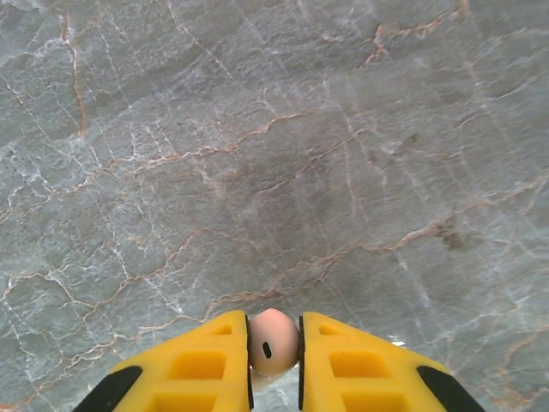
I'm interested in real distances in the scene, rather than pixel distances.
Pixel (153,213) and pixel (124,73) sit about 5.1 cm from each other.
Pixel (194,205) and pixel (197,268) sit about 2.3 cm from each other.
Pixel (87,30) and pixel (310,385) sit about 13.2 cm from each other.
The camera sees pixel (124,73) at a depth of 11.8 cm.
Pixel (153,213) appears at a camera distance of 12.1 cm.
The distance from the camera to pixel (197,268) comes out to 12.1 cm.
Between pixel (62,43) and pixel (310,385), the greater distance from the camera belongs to pixel (62,43).
